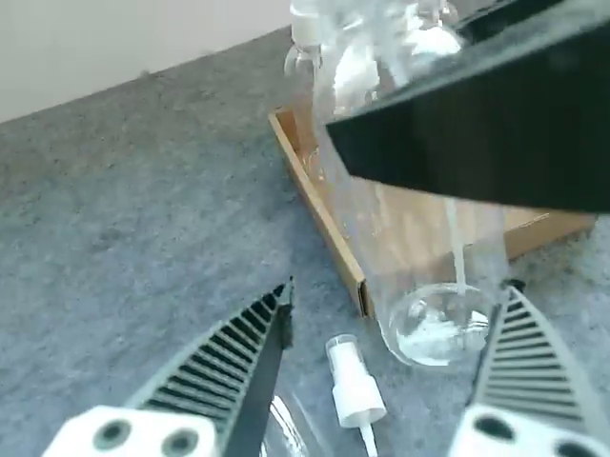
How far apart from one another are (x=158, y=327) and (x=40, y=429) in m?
0.078

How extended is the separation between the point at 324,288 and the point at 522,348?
0.168m

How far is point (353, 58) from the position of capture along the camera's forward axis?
0.316 feet

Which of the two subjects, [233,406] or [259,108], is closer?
[233,406]

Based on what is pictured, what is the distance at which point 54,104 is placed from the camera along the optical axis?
16.41 inches

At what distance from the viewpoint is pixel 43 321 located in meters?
0.272

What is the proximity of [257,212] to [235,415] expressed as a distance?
0.721ft

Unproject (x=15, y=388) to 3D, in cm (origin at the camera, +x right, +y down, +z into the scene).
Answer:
(-16.6, 9.4, 24.8)

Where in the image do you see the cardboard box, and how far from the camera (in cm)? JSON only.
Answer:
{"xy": [323, 222], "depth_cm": 23.5}

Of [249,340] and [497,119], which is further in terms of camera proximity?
[249,340]

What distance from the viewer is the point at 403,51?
0.305 feet

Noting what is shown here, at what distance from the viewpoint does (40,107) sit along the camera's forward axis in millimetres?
415

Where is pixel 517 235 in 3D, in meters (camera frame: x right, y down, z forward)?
(0.110, 0.005, 0.223)

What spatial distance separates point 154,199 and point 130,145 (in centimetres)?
7.4

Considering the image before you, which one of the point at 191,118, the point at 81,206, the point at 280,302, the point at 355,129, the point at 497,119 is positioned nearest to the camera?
the point at 497,119

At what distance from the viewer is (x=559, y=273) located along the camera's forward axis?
23.7cm

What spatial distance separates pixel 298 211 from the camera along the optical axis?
0.292 meters

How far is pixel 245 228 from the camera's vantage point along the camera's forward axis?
0.952 feet
